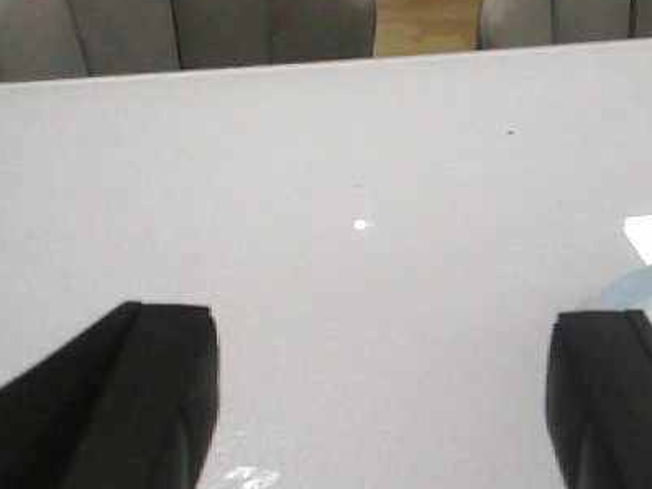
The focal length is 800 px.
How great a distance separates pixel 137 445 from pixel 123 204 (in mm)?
586

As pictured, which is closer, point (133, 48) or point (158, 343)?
point (158, 343)

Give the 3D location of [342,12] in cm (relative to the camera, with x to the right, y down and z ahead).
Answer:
(2.0, -29.8, 101.7)

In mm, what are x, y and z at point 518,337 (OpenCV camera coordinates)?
(124, 60, 518)

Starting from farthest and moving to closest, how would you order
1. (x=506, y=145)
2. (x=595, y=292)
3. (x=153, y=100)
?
(x=153, y=100) → (x=506, y=145) → (x=595, y=292)

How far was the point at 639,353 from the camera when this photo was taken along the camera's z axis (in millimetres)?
100

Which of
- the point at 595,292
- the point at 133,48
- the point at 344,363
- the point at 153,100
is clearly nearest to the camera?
the point at 344,363

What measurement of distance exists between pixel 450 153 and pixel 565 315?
600 millimetres

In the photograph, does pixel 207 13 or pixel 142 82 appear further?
pixel 207 13

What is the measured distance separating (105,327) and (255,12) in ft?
3.359

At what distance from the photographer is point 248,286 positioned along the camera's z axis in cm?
56.9

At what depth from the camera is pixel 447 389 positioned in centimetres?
48.6

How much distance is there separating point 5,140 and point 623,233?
534 millimetres

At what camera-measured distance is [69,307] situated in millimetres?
560

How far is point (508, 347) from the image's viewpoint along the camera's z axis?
511mm

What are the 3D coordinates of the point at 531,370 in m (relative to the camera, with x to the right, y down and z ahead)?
(0.126, 0.077, 0.495)

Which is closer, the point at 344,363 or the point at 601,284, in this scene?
the point at 344,363

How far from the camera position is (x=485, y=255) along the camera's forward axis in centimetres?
58.4

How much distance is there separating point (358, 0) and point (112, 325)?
956 mm

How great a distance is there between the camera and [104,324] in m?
0.108

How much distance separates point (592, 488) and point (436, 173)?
59.4 centimetres

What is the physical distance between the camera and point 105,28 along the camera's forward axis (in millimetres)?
1056

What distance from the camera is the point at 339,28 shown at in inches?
40.51
